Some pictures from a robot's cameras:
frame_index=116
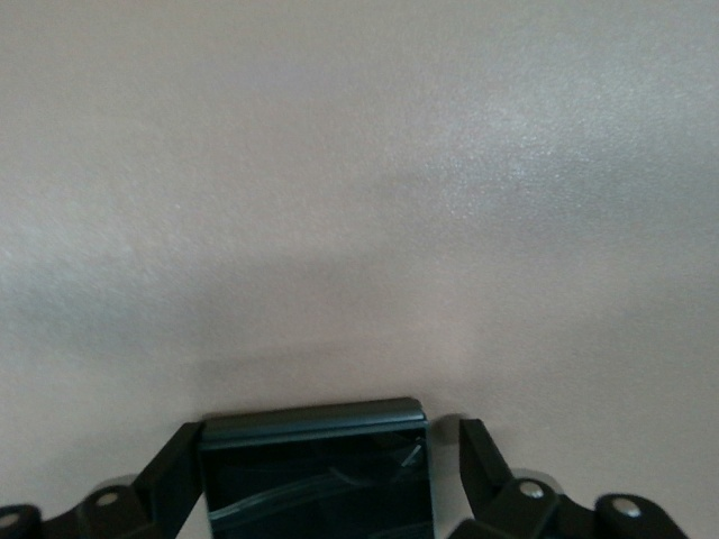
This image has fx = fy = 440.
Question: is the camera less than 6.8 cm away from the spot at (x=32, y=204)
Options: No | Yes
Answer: No

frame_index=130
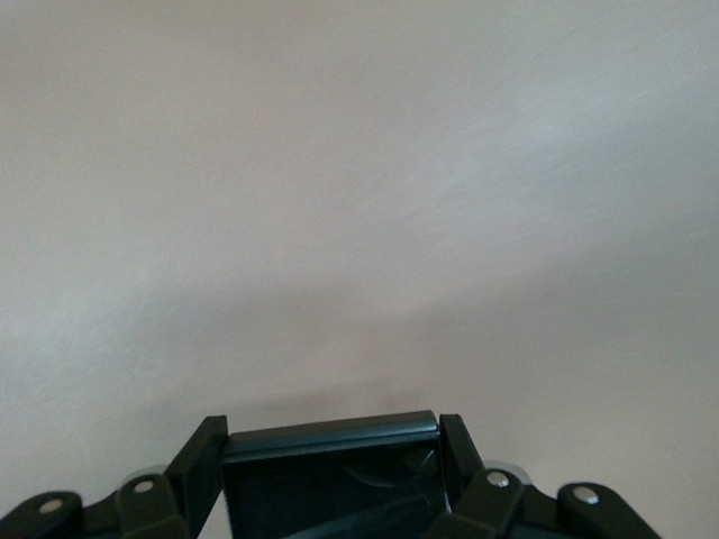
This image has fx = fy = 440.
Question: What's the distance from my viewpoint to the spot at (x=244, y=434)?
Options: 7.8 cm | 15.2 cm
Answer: 15.2 cm

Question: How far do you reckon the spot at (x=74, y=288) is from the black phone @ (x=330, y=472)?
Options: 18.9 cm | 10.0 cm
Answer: 18.9 cm

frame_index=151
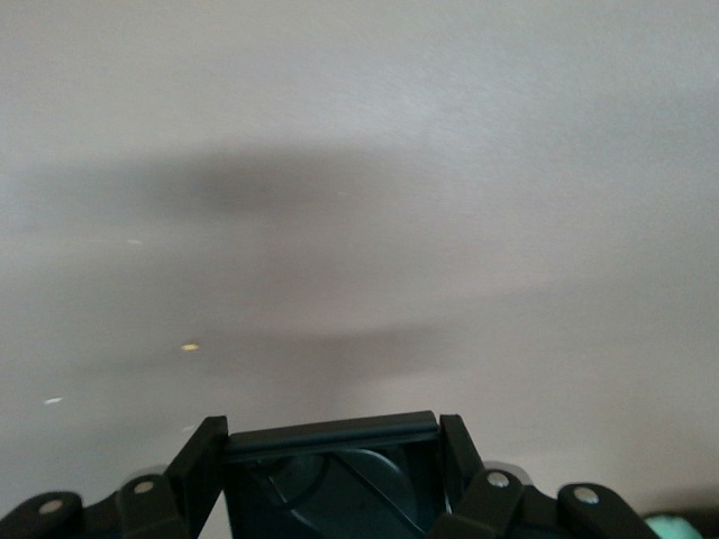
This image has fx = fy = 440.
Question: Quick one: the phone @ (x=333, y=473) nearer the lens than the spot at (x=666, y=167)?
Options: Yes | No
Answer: Yes

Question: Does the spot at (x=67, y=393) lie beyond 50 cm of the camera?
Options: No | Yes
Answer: No

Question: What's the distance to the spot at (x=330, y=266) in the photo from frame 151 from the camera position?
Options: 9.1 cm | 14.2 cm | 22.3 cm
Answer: 22.3 cm

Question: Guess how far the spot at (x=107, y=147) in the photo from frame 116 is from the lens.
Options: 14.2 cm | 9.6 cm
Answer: 14.2 cm

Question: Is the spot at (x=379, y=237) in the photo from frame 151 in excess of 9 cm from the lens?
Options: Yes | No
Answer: Yes

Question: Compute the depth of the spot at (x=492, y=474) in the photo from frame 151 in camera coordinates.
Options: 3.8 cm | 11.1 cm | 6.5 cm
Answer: 11.1 cm

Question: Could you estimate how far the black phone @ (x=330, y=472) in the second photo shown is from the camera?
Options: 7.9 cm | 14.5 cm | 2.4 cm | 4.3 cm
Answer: 14.5 cm

